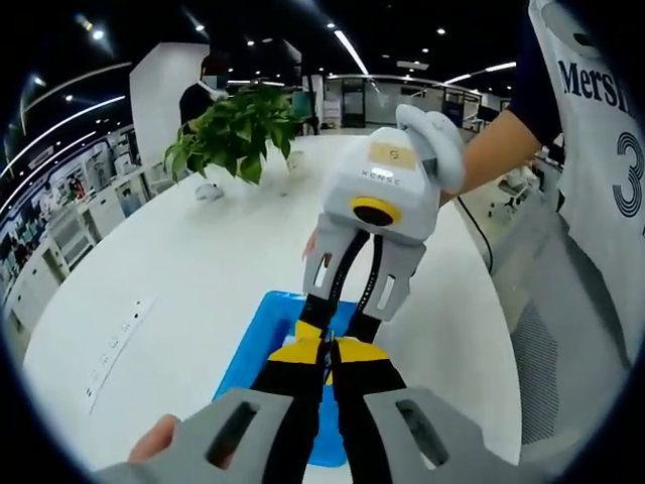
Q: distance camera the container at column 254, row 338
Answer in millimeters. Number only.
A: 201
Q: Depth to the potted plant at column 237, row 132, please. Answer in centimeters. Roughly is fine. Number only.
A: 40
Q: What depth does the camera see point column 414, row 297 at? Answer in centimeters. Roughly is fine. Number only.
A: 28
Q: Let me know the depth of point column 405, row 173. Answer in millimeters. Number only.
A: 95
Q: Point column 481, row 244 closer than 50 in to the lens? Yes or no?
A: No
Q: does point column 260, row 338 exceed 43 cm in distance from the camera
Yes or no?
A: No
